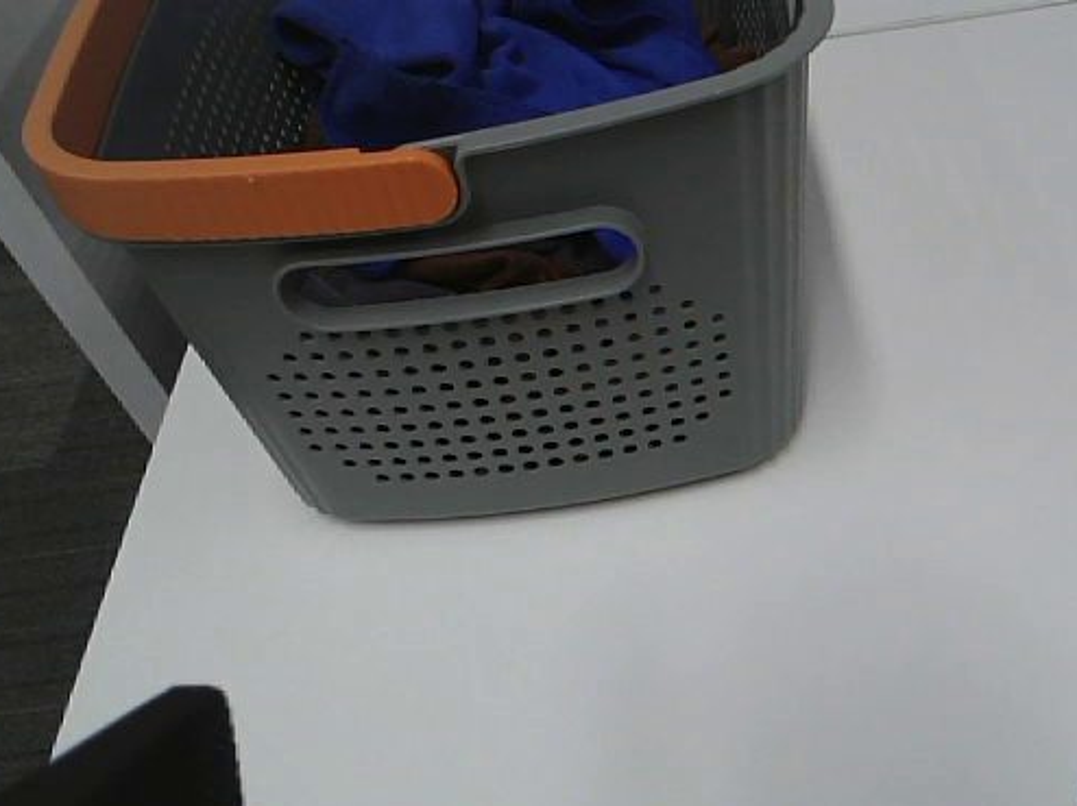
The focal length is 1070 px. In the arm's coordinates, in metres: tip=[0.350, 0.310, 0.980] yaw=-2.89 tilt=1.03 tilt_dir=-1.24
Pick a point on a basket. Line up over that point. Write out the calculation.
Basket: at (517, 393)
Going straight down, the gripper lands: below the image
Gap right in the image ≈ -0.073 m
Gap up in the image ≈ 0.222 m
Image right, in the arm's axes = (cos(yaw), sin(yaw)) = (cos(-2.89), sin(-2.89)) = (-0.969, -0.249)
Image up, in the arm's axes = (-sin(yaw), cos(yaw)) = (0.249, -0.969)
Move = gap right * image right + gap up * image up = -0.073 * (-0.969, -0.249) + 0.222 * (0.249, -0.969) = (0.126, -0.197) m
Target = tip + move = (0.350, 0.310) + (0.126, -0.197) = (0.476, 0.113) m
Distance to move = sqrt(0.126^2 + (-0.197)^2) = 0.234 m
Lined up to begin with (within 0.02 m)? 0.234 >= 0.02, so no
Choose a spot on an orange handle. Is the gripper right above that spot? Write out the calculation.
Orange handle: at (234, 184)
Going straight down, the gripper lands: below the image
Gap right in the image ≈ -0.133 m
Gap up in the image ≈ 0.213 m
Image right, in the arm's axes = (cos(yaw), sin(yaw)) = (cos(-2.89), sin(-2.89)) = (-0.969, -0.249)
Image up, in the arm's axes = (-sin(yaw), cos(yaw)) = (0.249, -0.969)
Move = gap right * image right + gap up * image up = -0.133 * (-0.969, -0.249) + 0.213 * (0.249, -0.969) = (0.182, -0.173) m
Target = tip + move = (0.350, 0.310) + (0.182, -0.173) = (0.532, 0.137) m
Distance to move = sqrt(0.182^2 + (-0.173)^2) = 0.251 m
Lined up (within 0.02 m)? 0.251 >= 0.02, so no
